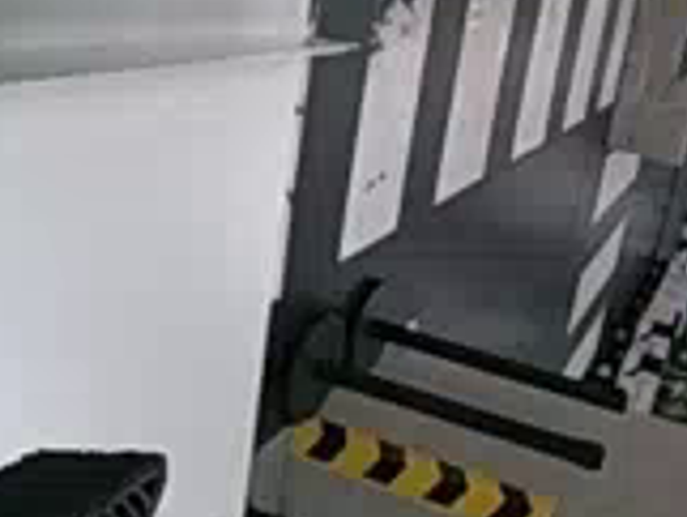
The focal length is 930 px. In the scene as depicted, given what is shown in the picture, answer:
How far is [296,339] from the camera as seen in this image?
2706 millimetres

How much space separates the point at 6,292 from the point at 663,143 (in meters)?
6.46

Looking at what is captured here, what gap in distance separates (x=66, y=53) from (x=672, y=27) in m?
6.86

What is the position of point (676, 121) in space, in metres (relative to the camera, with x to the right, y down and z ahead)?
(2.418, -0.988, 6.403)

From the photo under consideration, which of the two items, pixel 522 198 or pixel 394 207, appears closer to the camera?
pixel 394 207

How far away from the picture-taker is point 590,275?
288.31 inches

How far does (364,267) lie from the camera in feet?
9.83

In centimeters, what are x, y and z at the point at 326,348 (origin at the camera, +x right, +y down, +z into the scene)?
(-3.6, 26.0, 280.3)

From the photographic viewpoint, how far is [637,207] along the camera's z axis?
9300mm

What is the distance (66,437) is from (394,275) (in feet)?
8.82

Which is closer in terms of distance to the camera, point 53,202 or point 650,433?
point 53,202

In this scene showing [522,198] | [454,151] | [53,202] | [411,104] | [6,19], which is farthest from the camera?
[522,198]

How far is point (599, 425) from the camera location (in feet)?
10.07

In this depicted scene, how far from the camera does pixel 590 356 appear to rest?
8580 millimetres

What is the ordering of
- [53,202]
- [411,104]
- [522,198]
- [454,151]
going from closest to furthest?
[53,202] → [411,104] → [454,151] → [522,198]

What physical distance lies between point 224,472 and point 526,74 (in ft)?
11.62

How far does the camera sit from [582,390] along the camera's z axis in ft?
9.32

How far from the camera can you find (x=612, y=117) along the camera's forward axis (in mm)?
6370

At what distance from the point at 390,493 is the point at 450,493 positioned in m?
0.19

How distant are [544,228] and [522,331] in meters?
0.63

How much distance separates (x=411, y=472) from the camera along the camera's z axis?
264.0 cm

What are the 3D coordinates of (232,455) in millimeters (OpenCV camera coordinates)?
(-83, 154, 776)

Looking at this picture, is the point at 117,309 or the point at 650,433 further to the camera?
the point at 650,433
